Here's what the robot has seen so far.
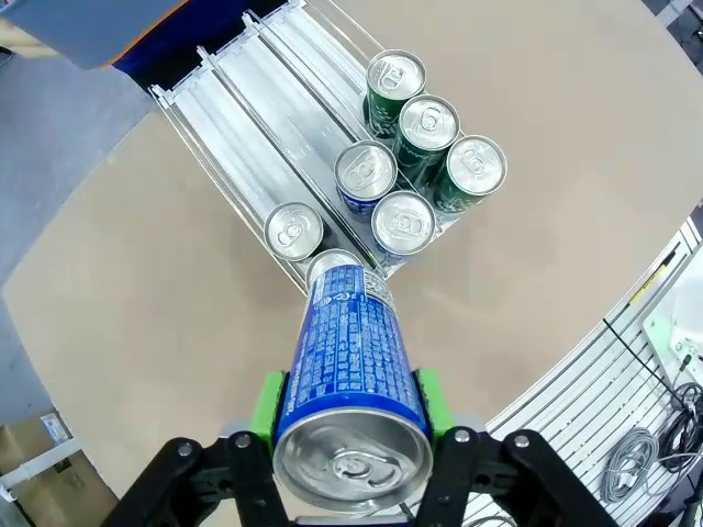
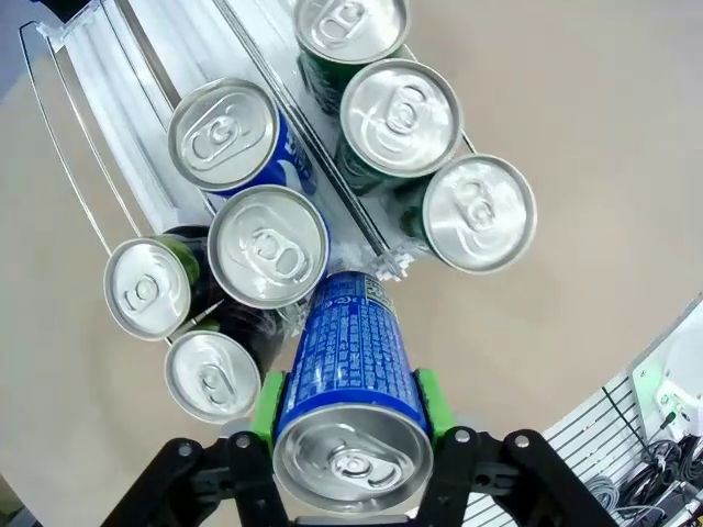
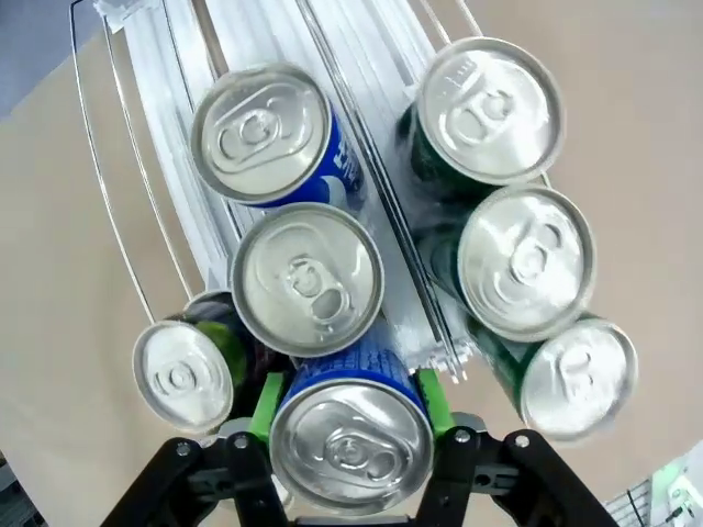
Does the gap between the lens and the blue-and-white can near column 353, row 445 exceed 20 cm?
no
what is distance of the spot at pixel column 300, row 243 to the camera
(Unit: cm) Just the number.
12.9
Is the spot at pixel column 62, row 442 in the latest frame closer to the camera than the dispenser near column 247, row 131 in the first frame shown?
yes
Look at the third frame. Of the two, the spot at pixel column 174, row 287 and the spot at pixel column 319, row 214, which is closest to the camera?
spot at pixel column 319, row 214
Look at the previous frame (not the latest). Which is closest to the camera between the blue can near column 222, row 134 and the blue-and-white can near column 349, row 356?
blue-and-white can
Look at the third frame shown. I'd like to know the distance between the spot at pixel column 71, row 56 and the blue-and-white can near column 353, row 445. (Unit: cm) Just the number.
40.3
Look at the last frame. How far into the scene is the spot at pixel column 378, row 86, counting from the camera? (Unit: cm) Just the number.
25.1
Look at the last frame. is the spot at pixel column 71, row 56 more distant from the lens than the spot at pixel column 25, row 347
no
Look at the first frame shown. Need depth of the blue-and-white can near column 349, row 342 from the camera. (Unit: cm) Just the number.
13.5
